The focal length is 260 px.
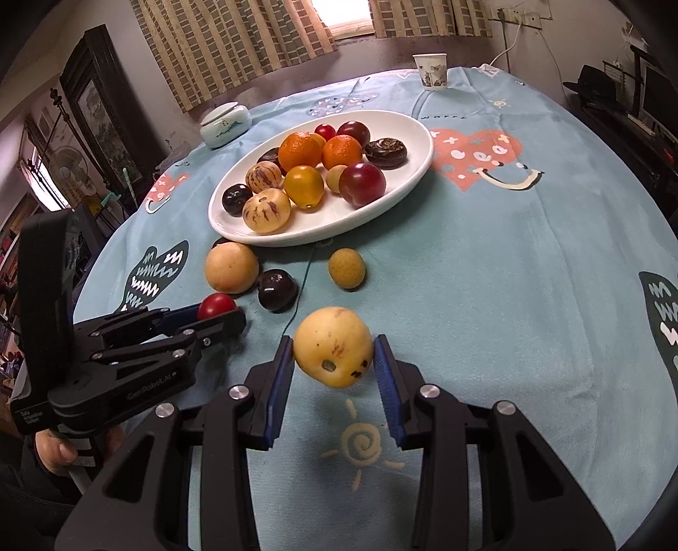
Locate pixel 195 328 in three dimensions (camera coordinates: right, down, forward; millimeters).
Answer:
(-89, 33, 147)

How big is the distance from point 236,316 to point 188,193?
358 mm

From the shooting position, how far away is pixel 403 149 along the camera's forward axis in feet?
0.777

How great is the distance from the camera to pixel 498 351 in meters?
0.125

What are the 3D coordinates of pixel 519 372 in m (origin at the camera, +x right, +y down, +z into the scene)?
(0.103, 0.053, 0.112)

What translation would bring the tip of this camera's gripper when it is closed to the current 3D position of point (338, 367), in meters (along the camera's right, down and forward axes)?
(0.000, 0.001, -0.024)

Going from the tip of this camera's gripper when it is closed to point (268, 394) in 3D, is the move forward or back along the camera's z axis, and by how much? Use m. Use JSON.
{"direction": "back", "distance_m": 0.051}

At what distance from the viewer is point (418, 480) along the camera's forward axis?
0.097 meters

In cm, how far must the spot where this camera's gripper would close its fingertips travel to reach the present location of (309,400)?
4.2

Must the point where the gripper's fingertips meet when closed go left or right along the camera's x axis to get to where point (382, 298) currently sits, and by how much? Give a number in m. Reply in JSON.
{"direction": "right", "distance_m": 0.030}

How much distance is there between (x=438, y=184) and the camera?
22.6 cm

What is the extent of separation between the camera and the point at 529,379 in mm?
107

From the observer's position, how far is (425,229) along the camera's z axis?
198mm

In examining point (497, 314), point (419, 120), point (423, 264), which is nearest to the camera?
point (497, 314)

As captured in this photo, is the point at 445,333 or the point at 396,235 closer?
the point at 445,333

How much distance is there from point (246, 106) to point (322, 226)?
4.400ft

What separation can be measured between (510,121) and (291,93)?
1.127m

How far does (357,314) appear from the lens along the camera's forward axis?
0.171 metres

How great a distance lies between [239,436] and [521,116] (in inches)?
17.93

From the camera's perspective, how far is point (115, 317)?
141 mm

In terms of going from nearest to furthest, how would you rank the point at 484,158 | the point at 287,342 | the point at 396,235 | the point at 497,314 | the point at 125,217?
the point at 287,342
the point at 497,314
the point at 396,235
the point at 484,158
the point at 125,217

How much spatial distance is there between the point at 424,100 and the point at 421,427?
49.4 cm

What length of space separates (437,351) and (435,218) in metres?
0.115

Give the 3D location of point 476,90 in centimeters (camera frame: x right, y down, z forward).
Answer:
(28.1, -37.2, 36.2)

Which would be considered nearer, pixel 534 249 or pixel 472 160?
pixel 534 249

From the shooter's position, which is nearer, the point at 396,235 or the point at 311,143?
the point at 396,235

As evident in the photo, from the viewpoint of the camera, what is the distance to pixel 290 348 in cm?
11.2
